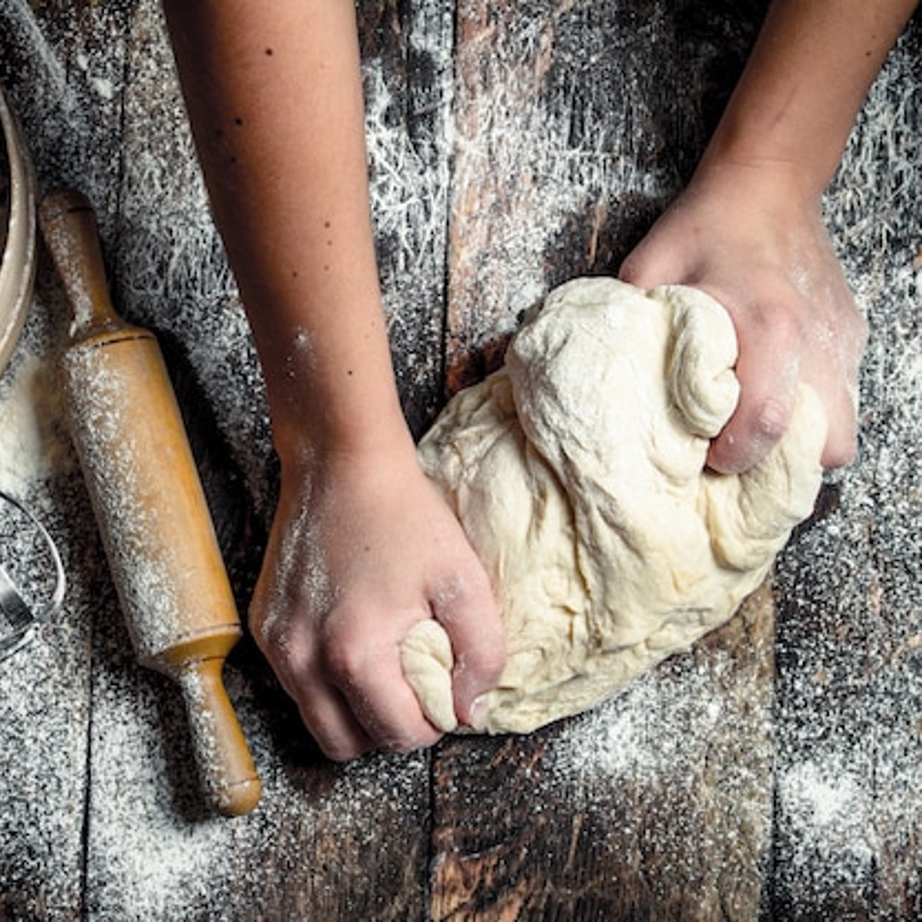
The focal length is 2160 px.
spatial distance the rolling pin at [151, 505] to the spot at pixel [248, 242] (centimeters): 10.6
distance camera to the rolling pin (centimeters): 68.8
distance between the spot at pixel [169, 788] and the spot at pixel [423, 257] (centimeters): 19.8
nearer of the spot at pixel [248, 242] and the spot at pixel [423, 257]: spot at pixel [248, 242]
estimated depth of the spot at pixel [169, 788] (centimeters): 71.4
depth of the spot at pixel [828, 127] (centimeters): 69.3
